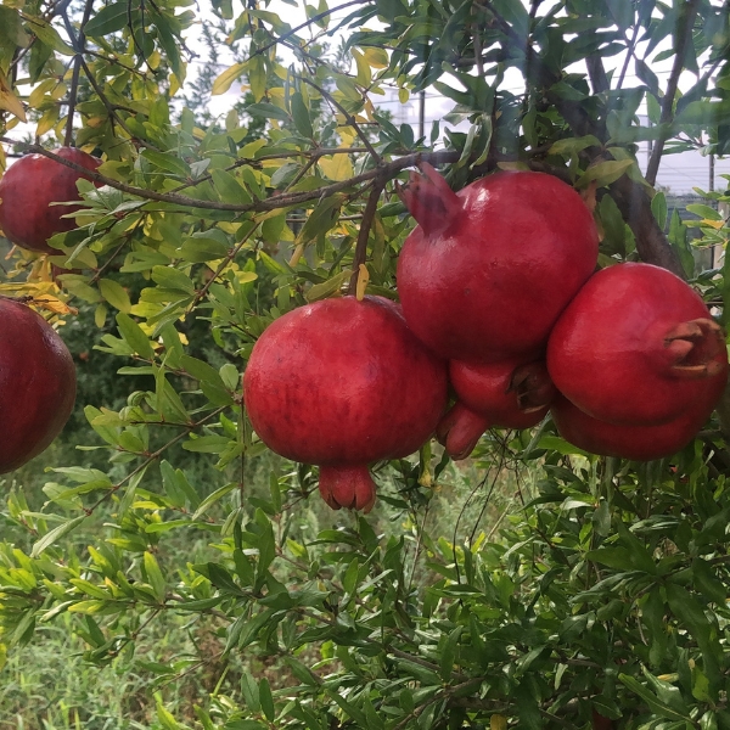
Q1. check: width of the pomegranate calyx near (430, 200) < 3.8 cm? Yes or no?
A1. Yes.

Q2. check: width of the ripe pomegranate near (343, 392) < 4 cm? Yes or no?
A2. No.

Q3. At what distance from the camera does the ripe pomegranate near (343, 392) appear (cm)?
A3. About 50.0 cm.

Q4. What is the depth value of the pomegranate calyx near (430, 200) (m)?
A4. About 0.492 m.

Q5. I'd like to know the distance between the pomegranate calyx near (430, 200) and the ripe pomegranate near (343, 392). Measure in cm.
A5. About 9.9 cm.

